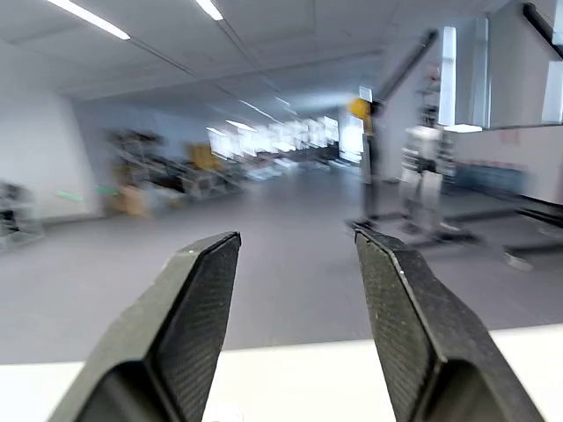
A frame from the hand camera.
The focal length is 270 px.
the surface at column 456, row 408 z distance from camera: 5.4cm
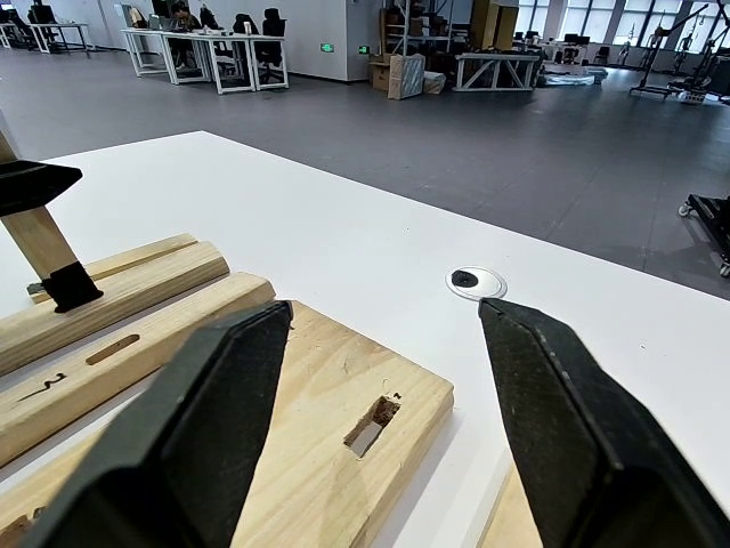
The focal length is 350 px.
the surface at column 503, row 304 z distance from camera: 8.1cm
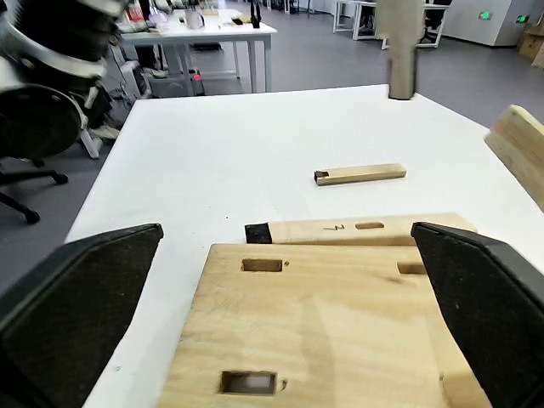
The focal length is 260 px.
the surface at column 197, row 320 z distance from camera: 19.3cm
